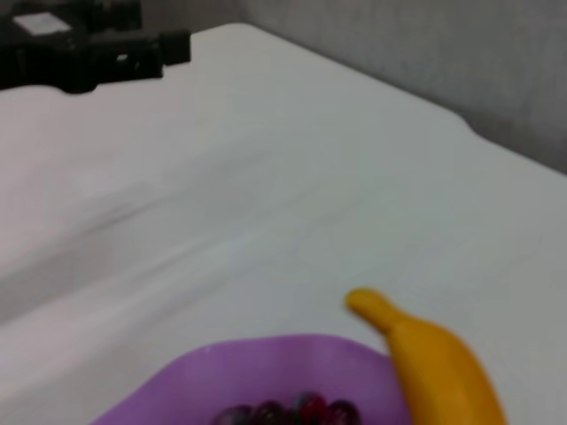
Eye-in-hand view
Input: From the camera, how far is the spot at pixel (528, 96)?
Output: 56.5 centimeters
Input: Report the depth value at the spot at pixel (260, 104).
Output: 64.1 centimeters
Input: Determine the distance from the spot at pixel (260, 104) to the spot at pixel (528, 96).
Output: 29.3 centimeters
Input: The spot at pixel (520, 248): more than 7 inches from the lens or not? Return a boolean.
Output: true
